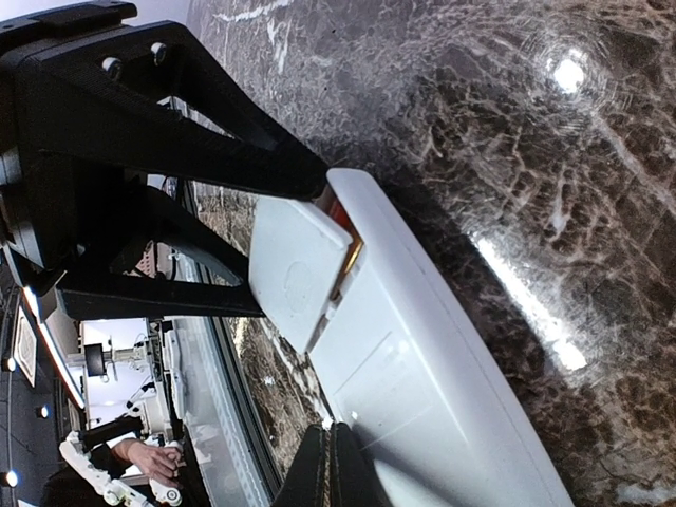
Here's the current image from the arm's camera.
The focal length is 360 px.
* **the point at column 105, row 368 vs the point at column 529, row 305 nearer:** the point at column 529, row 305
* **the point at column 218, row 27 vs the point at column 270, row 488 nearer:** the point at column 270, row 488
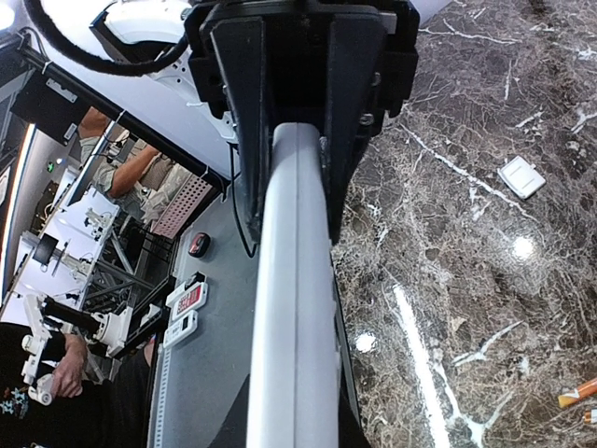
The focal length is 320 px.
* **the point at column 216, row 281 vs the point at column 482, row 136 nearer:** the point at column 482, row 136
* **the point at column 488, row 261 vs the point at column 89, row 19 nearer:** the point at column 488, row 261
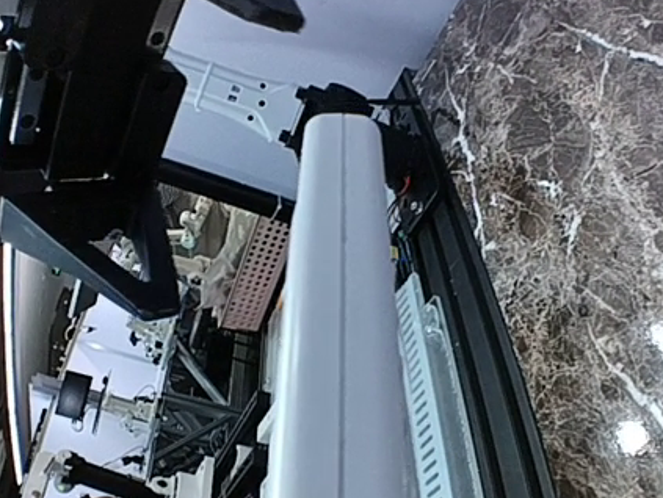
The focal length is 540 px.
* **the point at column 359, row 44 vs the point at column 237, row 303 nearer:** the point at column 359, row 44
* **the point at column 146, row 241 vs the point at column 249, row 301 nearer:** the point at column 146, row 241
